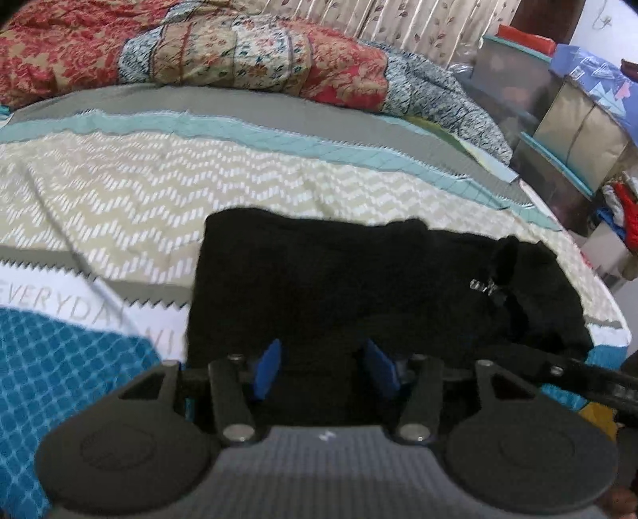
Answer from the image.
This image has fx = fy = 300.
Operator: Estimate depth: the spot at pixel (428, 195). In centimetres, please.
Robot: about 39.6 centimetres
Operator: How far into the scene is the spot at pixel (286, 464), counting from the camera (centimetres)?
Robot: about 4.9 centimetres
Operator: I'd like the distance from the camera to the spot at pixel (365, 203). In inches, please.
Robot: about 13.5 inches
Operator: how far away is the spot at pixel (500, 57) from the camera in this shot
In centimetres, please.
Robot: about 86.9 centimetres
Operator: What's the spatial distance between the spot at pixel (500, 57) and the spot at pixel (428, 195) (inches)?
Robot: about 45.0 inches
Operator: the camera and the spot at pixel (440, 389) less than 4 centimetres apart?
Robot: nope
